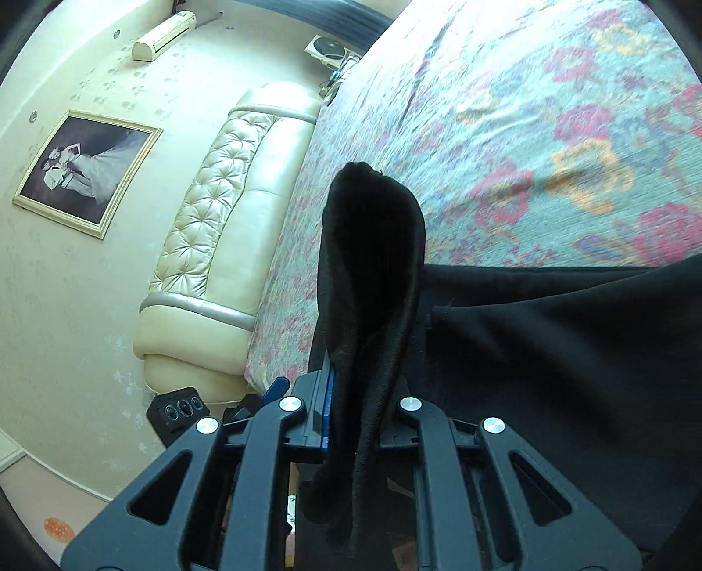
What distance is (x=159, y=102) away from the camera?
1.33 meters

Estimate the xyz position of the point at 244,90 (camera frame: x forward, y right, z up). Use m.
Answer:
(1.669, -0.883, 1.593)

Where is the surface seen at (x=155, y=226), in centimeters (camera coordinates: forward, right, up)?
(128.3, -117.7, 34.3)

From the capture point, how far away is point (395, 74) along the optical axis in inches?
23.91

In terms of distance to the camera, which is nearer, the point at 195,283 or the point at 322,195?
the point at 322,195

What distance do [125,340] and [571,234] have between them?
70.51 inches

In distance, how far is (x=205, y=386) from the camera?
1017 mm

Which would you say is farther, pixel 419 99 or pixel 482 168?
pixel 419 99

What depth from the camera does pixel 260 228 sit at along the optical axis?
1252 millimetres

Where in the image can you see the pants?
(373, 286)

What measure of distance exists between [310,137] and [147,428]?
1.99 metres

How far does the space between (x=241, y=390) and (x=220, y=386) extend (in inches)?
4.04

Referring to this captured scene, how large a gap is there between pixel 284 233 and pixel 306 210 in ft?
0.89

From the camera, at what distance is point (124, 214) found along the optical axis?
120.0cm

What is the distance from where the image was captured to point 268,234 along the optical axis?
1.26 m

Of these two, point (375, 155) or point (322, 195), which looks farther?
point (322, 195)

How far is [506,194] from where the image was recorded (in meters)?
0.23

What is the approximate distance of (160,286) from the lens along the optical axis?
1.09 metres
